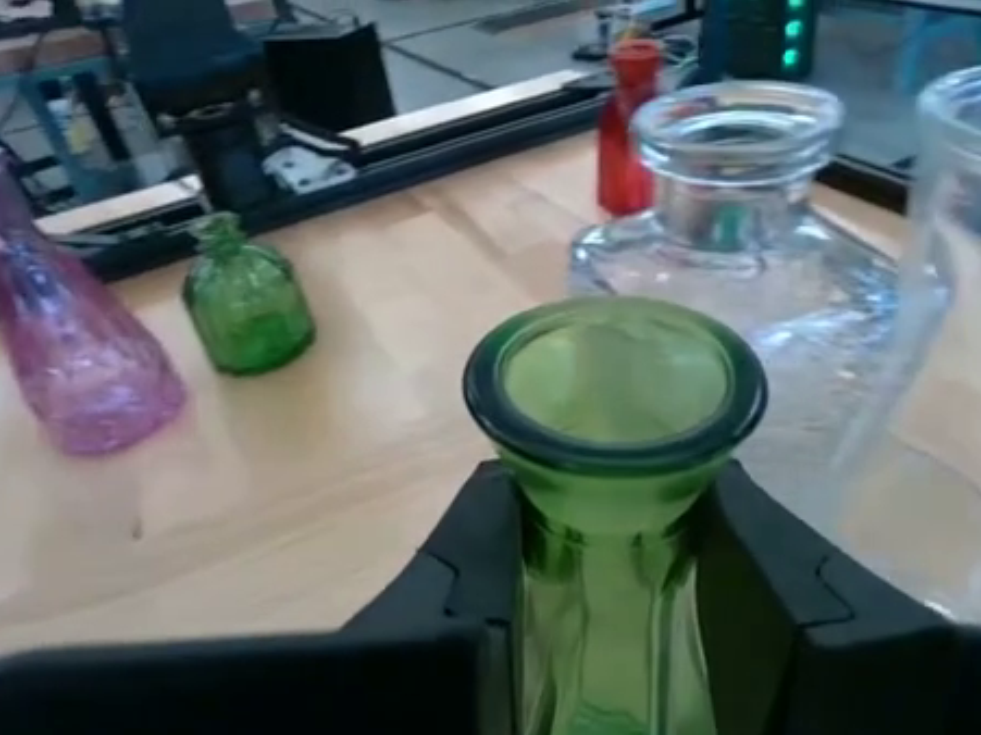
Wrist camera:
Moving the red vase located at (x=636, y=55) over to the pink vase located at (x=98, y=379) requires a horizontal shift in the frame to the left.
If the robot picked up the red vase located at (x=636, y=55), it would carry it to the green vase located at (x=244, y=299) by moving it to the left in the frame.
The red vase located at (x=636, y=55) is the target; the vertical direction the green vase located at (x=244, y=299) needs to travel in the image is up.
In image terms, the vertical direction the red vase located at (x=636, y=55) must move to reach the pink vase located at (x=98, y=379) is down.
